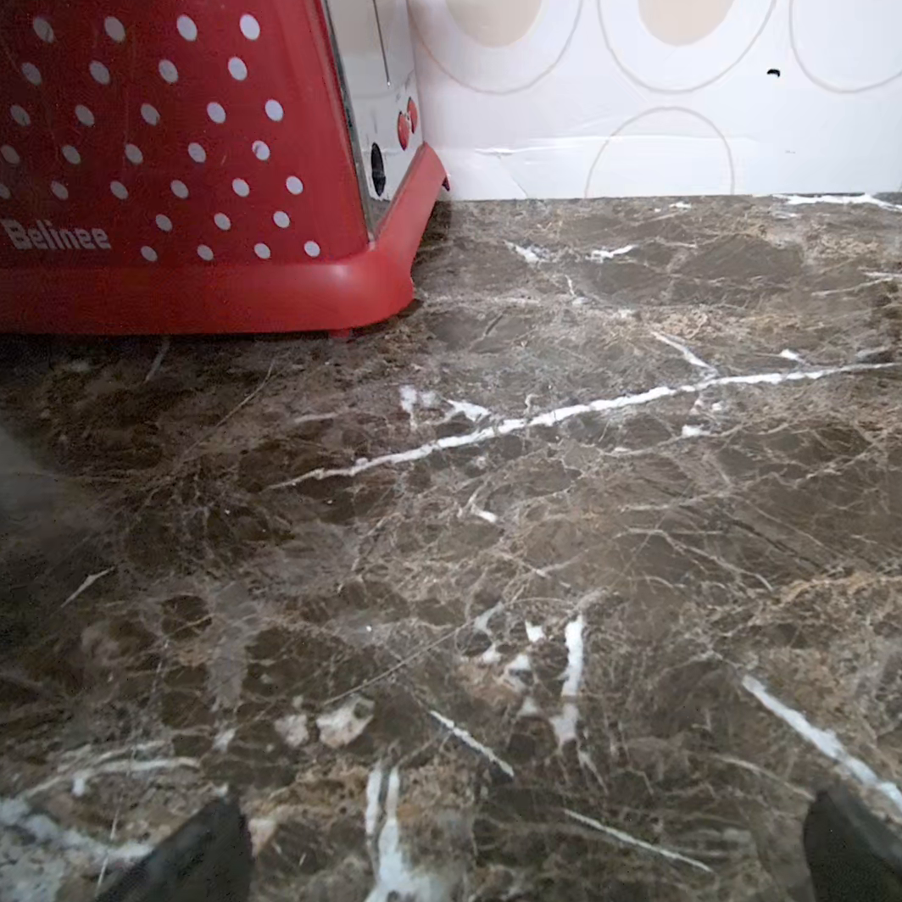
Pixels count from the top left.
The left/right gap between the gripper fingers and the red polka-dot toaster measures 0.13 m to the left.
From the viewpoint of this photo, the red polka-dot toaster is 0.22 m away.
